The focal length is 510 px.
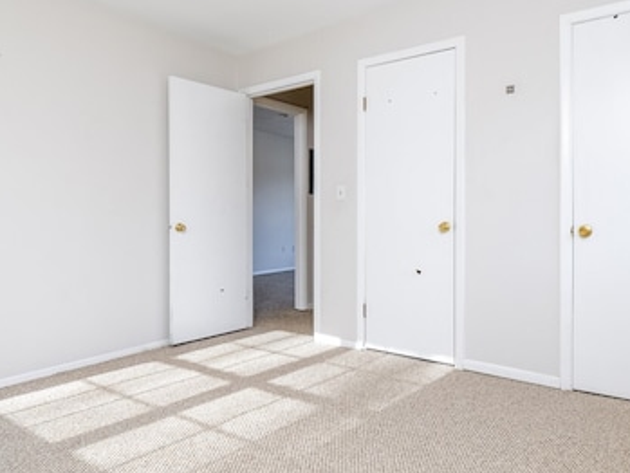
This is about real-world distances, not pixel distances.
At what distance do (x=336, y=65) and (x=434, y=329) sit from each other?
2.06 metres

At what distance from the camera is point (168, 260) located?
13.0ft

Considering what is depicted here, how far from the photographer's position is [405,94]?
3511 mm

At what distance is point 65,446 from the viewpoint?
2.24 metres

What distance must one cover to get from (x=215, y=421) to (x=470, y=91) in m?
2.42

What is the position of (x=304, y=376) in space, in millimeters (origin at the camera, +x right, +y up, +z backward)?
(-69, -859, -3214)

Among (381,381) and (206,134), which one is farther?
(206,134)

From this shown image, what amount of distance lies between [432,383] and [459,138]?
1523mm

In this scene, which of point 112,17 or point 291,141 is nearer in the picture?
point 112,17

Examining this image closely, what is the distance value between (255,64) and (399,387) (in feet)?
9.66

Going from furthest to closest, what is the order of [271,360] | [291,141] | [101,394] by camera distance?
[291,141]
[271,360]
[101,394]

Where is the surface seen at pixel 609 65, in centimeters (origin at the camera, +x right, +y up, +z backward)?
(158, 92, -274)

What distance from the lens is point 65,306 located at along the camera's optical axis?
336 centimetres

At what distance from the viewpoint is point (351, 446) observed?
2.24 metres

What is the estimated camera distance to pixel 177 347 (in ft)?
12.8

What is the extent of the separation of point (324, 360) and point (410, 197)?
1263 millimetres

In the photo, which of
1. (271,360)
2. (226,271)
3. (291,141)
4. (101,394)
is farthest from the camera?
(291,141)

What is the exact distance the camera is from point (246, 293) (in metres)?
4.55

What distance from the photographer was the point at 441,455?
2162 mm

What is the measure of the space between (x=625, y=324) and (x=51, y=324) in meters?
3.36

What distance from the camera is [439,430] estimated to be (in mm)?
2416

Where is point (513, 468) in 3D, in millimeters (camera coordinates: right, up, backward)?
(775, -904, -2057)

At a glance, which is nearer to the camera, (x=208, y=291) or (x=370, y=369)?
(x=370, y=369)
